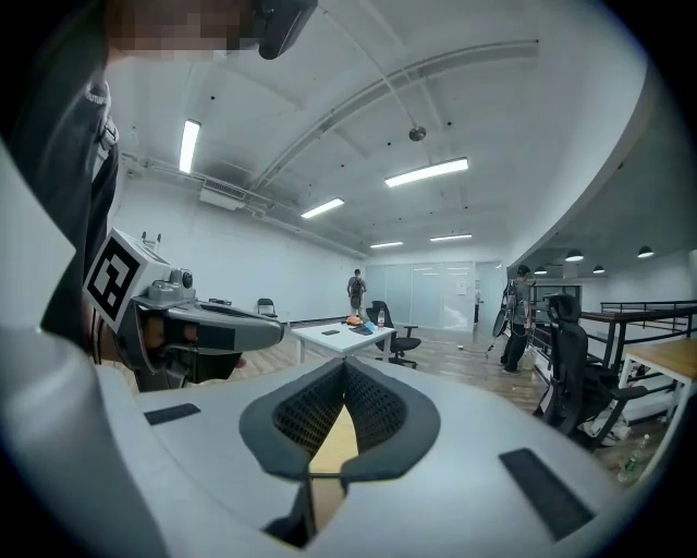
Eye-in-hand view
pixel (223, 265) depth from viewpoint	350 centimetres
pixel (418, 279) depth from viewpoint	593 centimetres
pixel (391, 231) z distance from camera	634 centimetres
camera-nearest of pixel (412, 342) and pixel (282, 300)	pixel (412, 342)
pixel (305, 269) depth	528 centimetres
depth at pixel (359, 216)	554 centimetres
